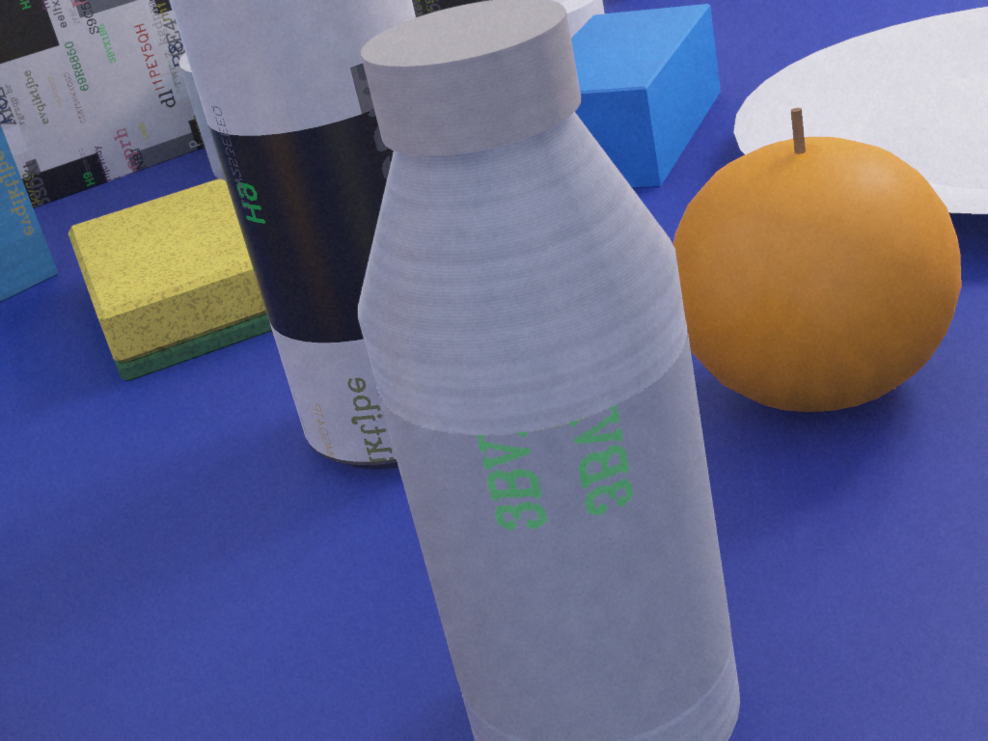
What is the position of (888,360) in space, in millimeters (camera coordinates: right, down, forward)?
(87, -2, 300)

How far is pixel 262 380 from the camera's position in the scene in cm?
40.1

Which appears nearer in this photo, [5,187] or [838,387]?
[838,387]

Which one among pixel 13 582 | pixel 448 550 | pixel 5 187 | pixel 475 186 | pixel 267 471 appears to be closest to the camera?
pixel 475 186

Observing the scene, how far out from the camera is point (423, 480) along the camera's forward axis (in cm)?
21.1

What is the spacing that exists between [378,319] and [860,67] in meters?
0.353

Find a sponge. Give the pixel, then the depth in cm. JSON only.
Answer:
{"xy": [170, 279], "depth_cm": 41.9}

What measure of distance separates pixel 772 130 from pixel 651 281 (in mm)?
279

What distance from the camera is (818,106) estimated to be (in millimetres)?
478

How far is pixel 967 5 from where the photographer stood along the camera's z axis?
0.579 meters

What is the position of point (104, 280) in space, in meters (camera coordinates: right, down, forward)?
(-0.124, -0.029, 0.430)

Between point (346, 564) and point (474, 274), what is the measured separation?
0.451 ft

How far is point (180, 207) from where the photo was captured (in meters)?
0.476

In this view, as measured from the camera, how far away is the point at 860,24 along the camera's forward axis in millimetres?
585

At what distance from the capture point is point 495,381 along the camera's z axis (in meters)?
0.193

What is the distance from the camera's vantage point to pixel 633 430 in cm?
20.2

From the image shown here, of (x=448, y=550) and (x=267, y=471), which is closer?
(x=448, y=550)

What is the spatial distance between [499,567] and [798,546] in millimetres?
97
